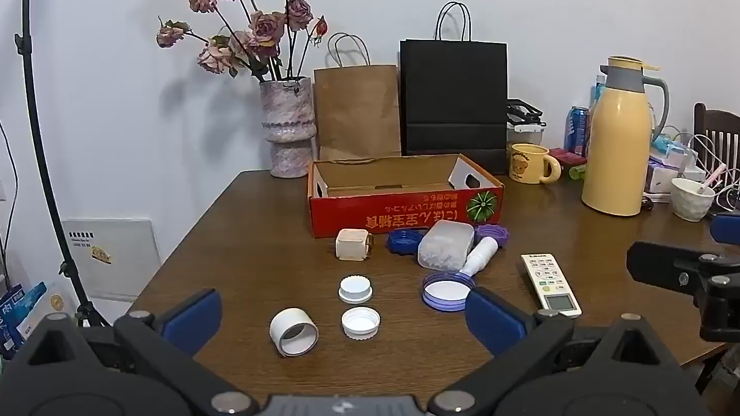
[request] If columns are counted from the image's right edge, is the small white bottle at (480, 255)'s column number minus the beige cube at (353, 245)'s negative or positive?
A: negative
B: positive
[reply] A
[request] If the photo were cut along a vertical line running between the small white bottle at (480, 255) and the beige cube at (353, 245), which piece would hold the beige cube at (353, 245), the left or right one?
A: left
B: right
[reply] A
